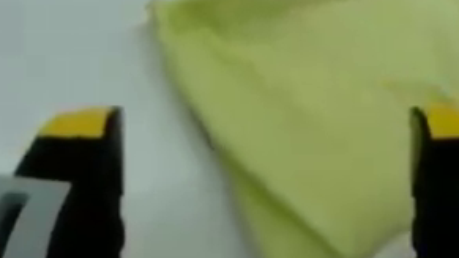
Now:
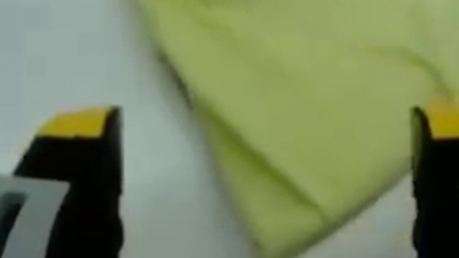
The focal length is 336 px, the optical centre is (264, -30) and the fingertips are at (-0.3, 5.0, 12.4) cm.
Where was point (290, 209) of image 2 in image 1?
[310, 253]
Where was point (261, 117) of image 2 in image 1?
[283, 162]
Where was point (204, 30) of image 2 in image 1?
[225, 67]
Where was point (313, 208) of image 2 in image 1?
[331, 251]
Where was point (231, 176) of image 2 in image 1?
[255, 228]
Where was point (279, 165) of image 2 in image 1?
[301, 212]
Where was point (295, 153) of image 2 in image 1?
[316, 198]
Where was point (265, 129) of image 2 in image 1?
[288, 175]
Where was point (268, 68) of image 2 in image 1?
[291, 109]
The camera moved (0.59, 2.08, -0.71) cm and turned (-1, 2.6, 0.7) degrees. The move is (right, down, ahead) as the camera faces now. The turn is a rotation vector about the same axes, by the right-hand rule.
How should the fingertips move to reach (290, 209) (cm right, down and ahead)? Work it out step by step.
In image 1: (310, 253)
Lens distortion: too large to triangulate
Depth ≈ 13.2 cm
Right of the camera ≈ 1.3 cm
Down from the camera ≈ 11.6 cm
Offset = (right, down, depth) - fingertips = (1.3, 11.6, 13.2) - (-0.3, 5.0, 12.4) = (1.6, 6.6, 0.8) cm
Would the fingertips close on that exact spot? no
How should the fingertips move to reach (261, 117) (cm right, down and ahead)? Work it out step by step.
In image 1: (283, 162)
Lens distortion: too large to triangulate
Depth ≈ 16.8 cm
Right of the camera ≈ -0.2 cm
Down from the camera ≈ 7.9 cm
Offset = (right, down, depth) - fingertips = (-0.2, 7.9, 16.8) - (-0.3, 5.0, 12.4) = (0.1, 2.9, 4.4) cm
Would the fingertips close on that exact spot? no
